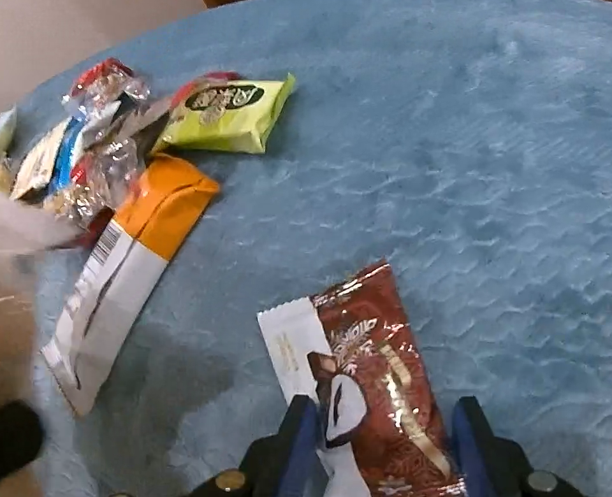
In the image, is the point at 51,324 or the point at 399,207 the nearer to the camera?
the point at 399,207

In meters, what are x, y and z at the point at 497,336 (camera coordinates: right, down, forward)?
(0.063, 0.029, 0.116)

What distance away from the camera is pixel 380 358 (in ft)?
0.359

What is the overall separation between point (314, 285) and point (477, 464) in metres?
0.088

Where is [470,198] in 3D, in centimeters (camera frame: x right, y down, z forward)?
(6.1, -2.0, 13.8)

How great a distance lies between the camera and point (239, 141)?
0.169 meters

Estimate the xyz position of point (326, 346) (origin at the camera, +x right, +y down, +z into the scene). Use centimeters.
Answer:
(0.6, 3.1, 11.9)

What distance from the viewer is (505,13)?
0.172 m

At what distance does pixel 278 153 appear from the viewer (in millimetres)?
176

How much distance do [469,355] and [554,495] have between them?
6.5 cm

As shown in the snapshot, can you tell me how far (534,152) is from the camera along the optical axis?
13.6cm

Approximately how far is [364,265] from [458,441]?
0.233ft

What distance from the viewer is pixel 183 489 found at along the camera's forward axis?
134 millimetres

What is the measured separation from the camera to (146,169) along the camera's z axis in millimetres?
178

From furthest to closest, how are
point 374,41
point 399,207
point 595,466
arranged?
point 374,41
point 399,207
point 595,466

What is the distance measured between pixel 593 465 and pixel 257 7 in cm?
31.9

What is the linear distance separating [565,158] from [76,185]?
228 mm

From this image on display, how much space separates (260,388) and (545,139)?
152 millimetres

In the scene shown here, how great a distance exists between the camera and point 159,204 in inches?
6.56

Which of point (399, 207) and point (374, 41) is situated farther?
point (374, 41)

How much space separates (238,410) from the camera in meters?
0.138

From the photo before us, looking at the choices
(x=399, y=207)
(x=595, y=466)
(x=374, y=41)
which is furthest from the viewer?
(x=374, y=41)
